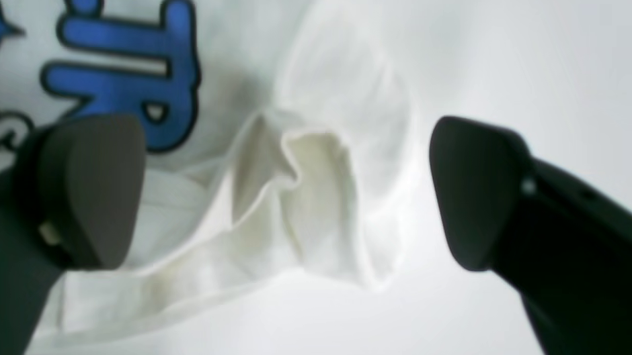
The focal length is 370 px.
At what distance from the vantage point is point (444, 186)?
91 millimetres

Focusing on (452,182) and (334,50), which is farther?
(334,50)

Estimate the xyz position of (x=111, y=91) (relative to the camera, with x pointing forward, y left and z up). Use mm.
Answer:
(185, 109, 46)

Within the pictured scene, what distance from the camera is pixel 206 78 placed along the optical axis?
0.635 feet

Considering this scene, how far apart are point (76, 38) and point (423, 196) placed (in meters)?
0.214

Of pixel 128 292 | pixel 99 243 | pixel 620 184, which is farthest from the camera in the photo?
pixel 620 184

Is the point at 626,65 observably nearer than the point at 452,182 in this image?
No

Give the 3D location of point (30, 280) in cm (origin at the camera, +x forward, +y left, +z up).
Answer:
(6.2, 5.1, -1.9)

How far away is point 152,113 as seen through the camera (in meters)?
0.191

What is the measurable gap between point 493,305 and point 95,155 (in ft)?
0.856

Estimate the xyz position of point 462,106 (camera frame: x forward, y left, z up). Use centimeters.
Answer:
(23.4, -9.0, 4.4)

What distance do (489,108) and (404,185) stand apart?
76mm

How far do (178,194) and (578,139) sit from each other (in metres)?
0.257

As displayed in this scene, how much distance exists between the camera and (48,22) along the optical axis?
17.3 centimetres

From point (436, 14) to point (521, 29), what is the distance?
0.058 metres

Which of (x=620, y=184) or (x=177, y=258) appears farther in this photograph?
(x=620, y=184)

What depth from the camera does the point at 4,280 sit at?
0.057 metres

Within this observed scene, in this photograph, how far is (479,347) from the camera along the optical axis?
10.09 inches

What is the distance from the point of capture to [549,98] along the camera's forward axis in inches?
9.79

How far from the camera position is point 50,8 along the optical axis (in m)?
0.172

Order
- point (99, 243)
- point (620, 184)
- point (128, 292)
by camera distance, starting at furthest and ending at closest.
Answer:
1. point (620, 184)
2. point (128, 292)
3. point (99, 243)

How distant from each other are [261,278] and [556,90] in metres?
0.221

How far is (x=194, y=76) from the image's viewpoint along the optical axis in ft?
0.634
